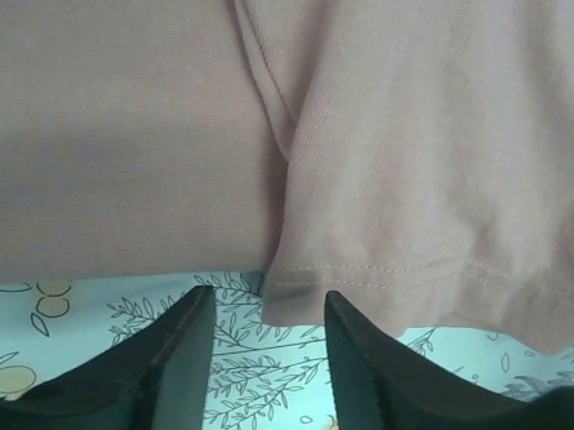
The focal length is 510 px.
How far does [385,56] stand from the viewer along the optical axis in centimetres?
13.6

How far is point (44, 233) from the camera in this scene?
0.131m

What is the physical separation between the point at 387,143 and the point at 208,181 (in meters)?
0.053

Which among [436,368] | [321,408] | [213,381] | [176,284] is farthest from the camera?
[321,408]

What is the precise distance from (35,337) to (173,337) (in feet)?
0.233

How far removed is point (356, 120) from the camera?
0.459ft

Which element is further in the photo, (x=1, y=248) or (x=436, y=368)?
(x=1, y=248)

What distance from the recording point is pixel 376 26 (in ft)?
0.431

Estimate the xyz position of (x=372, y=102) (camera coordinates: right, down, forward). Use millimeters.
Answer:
(23, -30, 140)

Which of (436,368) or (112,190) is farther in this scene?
(112,190)

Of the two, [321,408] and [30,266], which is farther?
[321,408]

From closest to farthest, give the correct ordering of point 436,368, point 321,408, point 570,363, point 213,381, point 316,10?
point 436,368 < point 316,10 < point 213,381 < point 321,408 < point 570,363

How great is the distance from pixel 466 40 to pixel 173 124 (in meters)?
0.085

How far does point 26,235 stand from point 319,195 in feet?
0.261

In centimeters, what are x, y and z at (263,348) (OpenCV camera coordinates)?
(-0.8, 4.8, 17.9)

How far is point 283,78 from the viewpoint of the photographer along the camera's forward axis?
0.135 m

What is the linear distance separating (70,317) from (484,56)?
14.5 cm

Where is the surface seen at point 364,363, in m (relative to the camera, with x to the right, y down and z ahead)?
(0.014, 0.026, 0.089)

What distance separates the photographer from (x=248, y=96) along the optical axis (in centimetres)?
13.7

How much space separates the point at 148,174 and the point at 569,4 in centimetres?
13.1

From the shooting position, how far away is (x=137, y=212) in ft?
0.450

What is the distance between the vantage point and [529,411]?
0.116 ft

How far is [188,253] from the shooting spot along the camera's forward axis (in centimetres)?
14.8
